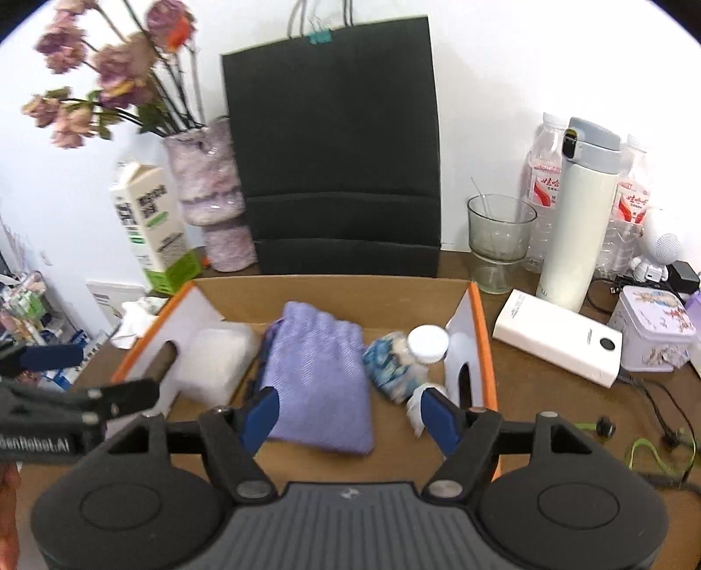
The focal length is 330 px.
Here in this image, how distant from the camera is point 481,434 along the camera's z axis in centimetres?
7.8

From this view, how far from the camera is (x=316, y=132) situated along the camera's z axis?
31.9 centimetres

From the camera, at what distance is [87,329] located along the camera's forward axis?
1.241 metres

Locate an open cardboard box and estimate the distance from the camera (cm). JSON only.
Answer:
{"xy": [332, 291], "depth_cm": 34.0}

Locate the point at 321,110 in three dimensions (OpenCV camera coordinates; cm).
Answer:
(-3.3, -22.2, 30.1)

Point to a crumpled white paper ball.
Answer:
(416, 410)

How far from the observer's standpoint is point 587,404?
0.248 m

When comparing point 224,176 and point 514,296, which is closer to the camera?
point 514,296

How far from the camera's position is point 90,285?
93.0 centimetres

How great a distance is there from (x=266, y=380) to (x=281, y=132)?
0.898 feet

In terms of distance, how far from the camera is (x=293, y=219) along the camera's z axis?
40.1 cm

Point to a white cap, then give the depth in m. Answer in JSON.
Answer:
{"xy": [429, 343], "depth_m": 0.316}

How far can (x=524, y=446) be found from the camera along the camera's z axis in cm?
8.1

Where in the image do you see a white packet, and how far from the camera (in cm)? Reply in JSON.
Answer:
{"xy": [217, 359], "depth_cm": 30.6}

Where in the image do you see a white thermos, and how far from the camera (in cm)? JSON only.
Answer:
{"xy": [582, 215], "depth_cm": 25.2}

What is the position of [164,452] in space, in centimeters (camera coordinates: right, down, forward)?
(-4.6, 3.3, 6.5)

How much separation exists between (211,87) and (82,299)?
1186mm

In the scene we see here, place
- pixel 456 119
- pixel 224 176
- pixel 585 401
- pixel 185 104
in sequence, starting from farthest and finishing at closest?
pixel 224 176 > pixel 456 119 > pixel 185 104 > pixel 585 401

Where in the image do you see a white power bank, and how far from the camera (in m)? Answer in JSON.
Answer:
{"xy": [557, 344], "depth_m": 0.280}

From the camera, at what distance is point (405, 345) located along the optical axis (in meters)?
0.310

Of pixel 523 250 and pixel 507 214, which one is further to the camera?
pixel 507 214

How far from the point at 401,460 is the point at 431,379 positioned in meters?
0.086

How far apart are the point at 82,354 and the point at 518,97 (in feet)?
5.963
